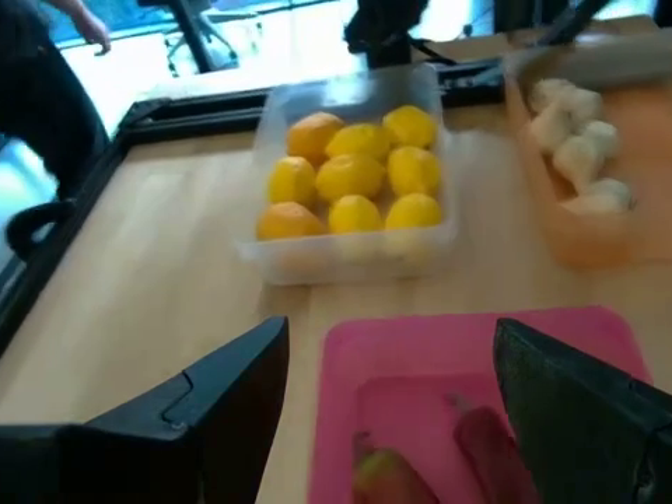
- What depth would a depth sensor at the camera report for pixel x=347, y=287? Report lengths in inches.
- 15.8 in.
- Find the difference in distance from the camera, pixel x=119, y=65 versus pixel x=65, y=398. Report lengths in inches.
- 107.0 in.
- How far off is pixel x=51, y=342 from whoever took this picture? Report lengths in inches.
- 17.1 in.
